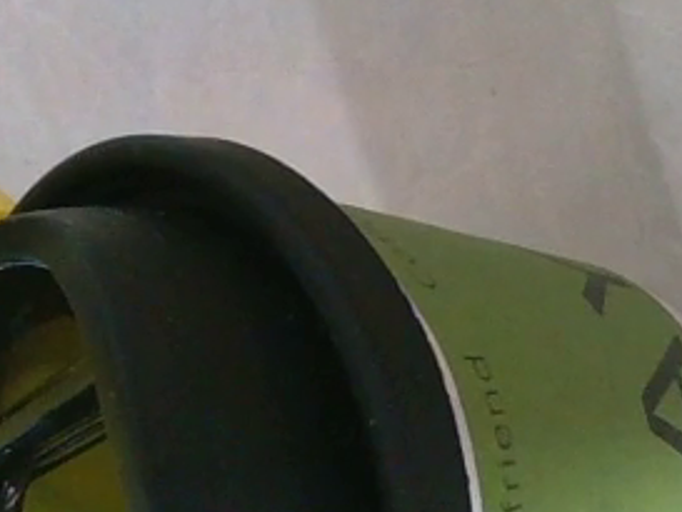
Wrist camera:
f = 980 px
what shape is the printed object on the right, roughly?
Rounded, roughly cylindrical
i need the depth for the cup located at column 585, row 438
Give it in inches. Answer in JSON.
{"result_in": 4.2}
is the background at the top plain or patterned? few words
Mostly plain, pale
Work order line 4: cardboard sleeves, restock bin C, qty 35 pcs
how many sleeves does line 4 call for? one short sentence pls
Line 4 calls for 35 pcs.
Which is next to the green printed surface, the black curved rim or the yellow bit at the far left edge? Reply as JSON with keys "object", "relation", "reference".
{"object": "black curved rim", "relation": "next to", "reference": "green printed surface"}
